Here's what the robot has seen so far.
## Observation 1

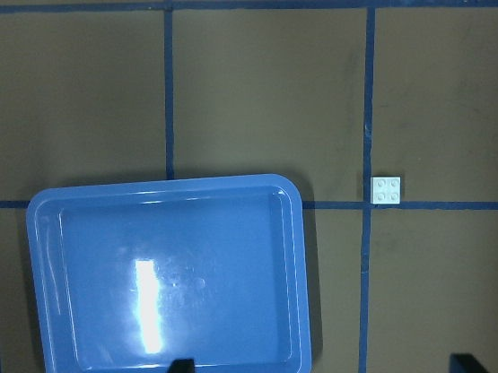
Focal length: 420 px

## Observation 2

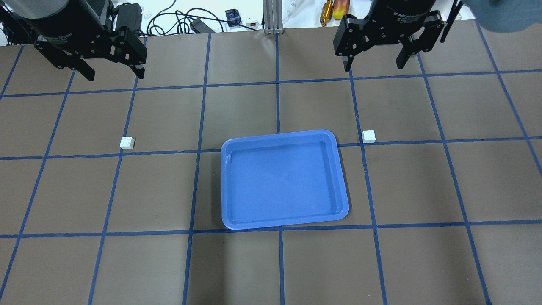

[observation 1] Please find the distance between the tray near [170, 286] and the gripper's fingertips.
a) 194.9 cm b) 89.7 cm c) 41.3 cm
c
